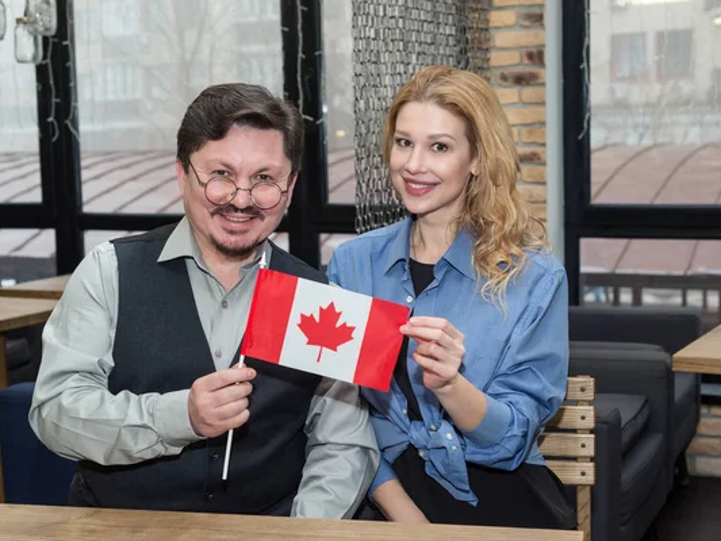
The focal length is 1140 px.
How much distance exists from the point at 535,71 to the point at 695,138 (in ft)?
2.47

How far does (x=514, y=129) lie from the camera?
500 cm

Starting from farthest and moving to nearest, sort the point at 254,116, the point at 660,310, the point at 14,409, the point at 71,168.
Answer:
1. the point at 71,168
2. the point at 660,310
3. the point at 14,409
4. the point at 254,116

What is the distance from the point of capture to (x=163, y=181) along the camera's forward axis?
6.00 metres

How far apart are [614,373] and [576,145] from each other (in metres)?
1.30

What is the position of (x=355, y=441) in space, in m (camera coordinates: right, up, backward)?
(-0.01, -0.31, -2.07)

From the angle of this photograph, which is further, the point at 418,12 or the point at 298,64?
the point at 298,64

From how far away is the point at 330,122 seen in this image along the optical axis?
554 centimetres

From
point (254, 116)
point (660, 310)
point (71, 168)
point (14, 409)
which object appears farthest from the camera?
point (71, 168)

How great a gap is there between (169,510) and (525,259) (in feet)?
2.73

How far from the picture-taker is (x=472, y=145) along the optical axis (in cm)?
231

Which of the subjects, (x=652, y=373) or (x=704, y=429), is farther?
(x=704, y=429)

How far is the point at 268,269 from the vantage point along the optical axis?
192 centimetres

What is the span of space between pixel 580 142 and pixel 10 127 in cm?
308

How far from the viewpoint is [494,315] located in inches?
86.8

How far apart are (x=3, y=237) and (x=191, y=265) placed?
182 inches

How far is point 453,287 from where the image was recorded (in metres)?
2.27

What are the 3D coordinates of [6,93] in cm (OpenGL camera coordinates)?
(-191, 95, -613)

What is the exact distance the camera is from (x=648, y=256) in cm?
510

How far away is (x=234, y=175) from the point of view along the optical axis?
6.39 ft

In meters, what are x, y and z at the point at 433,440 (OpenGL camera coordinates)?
(0.14, -0.33, -2.22)

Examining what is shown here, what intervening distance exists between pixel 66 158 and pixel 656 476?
11.9 ft

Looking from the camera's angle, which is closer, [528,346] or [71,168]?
[528,346]
